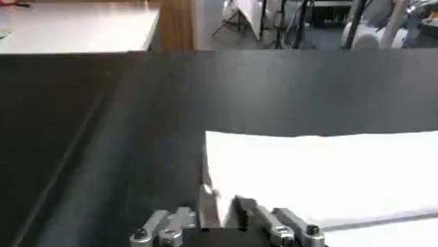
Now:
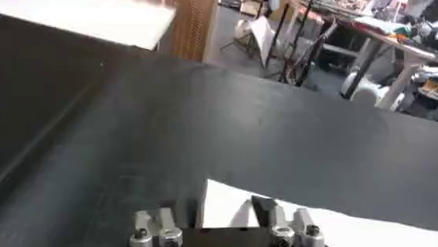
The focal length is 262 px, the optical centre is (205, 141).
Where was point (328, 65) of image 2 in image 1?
[323, 22]
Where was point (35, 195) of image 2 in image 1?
[90, 172]
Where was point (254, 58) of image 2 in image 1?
[247, 35]
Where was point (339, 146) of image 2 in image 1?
[320, 89]
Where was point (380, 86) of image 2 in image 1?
[378, 29]
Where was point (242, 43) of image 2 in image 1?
[232, 23]
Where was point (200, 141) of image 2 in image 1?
[200, 112]
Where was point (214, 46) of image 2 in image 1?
[204, 33]
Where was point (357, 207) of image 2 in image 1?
[337, 132]
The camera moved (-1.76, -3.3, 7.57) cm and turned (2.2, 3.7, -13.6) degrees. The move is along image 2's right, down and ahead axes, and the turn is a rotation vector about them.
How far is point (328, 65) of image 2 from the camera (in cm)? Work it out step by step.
Match in image 1: (323, 22)
Lens distortion: small
Corrected for the turn = (323, 22) rotated by (-2.2, -3.7, 13.6) degrees = (324, 65)
Shift in x = 324 - 328 = -4 px, too small to triangulate
Estimated depth ≈ 405.1 cm
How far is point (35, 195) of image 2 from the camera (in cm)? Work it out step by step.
Match in image 1: (90, 172)
Lens distortion: small
Corrected for the turn = (90, 172) rotated by (-2.2, -3.7, 13.6) degrees = (63, 152)
Shift in y = 152 - 195 = -43 px
Pixels from centre = 152 - 141 = 11 px
Depth = (focal length × move down - pixels from centre × move ahead) / shift = (262 × (-3.3) - 11 × 7.57) / (-43) = (-864.6 - 83.27) / (-43) = -947.87 / (-43) = 22.0 cm
